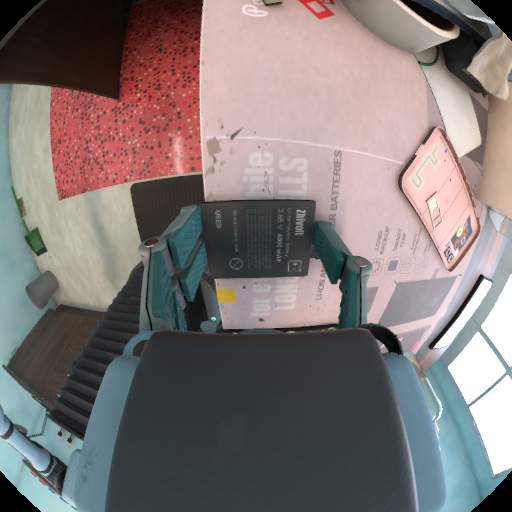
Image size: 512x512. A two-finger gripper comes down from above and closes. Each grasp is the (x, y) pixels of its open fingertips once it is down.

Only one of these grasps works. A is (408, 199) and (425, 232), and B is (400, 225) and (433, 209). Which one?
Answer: B

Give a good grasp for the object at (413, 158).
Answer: [[450, 181], [461, 143]]

